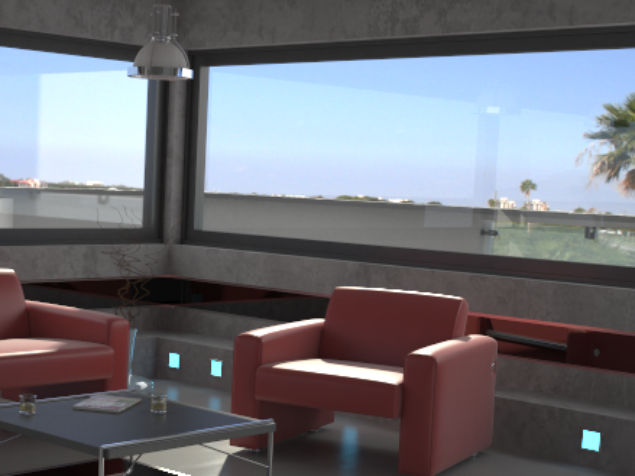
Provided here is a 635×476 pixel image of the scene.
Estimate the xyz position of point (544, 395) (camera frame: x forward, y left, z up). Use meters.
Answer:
(7.73, -1.33, -0.93)

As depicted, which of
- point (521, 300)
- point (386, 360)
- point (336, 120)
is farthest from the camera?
point (336, 120)

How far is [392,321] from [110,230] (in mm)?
2949

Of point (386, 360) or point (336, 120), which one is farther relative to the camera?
point (336, 120)

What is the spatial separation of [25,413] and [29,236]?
3.54 meters

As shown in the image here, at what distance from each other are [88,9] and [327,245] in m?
2.40

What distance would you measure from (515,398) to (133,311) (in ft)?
10.9

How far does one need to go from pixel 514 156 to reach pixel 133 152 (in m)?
3.05

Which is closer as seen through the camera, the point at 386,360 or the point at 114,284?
the point at 386,360

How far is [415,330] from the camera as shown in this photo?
736cm

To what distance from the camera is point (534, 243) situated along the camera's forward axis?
26.6ft

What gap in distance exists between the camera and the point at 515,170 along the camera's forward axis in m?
8.18

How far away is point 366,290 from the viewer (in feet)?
25.0

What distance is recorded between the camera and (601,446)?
7.18 m

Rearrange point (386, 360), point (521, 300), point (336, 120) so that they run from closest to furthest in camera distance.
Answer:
point (386, 360), point (521, 300), point (336, 120)

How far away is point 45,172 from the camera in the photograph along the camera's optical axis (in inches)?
359

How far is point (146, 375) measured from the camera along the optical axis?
9.37m

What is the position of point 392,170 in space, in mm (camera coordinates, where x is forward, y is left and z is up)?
(8779, -498, 455)

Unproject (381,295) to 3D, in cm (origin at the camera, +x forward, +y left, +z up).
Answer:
(755, -36, -34)

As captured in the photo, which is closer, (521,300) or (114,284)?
(521,300)

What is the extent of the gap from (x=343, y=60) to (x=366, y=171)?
799 mm

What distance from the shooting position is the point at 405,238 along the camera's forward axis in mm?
8708

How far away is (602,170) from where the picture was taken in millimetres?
7811
